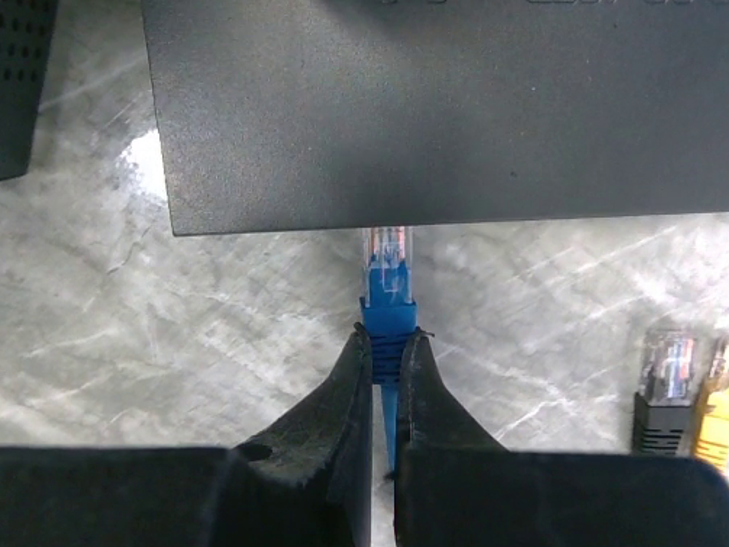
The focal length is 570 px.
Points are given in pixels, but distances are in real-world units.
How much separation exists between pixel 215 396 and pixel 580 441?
0.109 meters

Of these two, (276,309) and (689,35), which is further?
(276,309)

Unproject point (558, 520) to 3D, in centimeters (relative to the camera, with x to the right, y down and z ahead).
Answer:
(1.1, 1.4, 3.0)

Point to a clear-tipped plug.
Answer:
[389, 272]

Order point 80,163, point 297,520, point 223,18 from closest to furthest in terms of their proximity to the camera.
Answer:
point 297,520 → point 223,18 → point 80,163

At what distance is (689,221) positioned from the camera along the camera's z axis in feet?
0.493

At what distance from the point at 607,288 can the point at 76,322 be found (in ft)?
0.468

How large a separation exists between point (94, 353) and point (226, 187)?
0.068 metres

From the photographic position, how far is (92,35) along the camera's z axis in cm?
13.3

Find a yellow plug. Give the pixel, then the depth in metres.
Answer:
(718, 421), 0.154 metres

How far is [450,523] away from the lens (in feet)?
0.101

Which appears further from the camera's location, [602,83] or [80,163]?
[80,163]

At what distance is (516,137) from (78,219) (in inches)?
4.19

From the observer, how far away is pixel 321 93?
4.45 inches

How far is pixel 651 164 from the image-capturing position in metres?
0.120

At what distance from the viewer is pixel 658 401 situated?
15.7 cm

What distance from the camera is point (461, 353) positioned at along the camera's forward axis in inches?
6.26

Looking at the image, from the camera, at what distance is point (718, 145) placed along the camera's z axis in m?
0.119

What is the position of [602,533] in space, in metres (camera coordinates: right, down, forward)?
(0.013, 0.014, 0.030)
